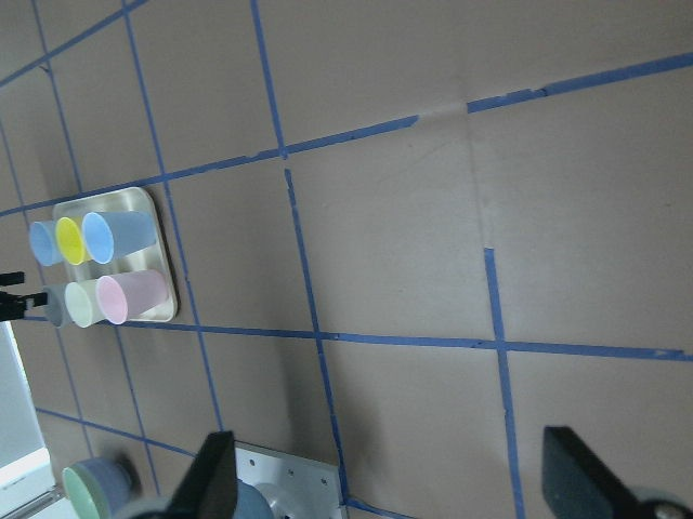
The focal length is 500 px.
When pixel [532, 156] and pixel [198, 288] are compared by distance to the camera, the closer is pixel [532, 156].
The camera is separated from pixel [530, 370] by 506 millimeters.
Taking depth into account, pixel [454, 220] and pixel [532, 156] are 98 millimeters apart.
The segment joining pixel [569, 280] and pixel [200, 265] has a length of 516 millimeters.
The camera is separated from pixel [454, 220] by 514 millimeters.
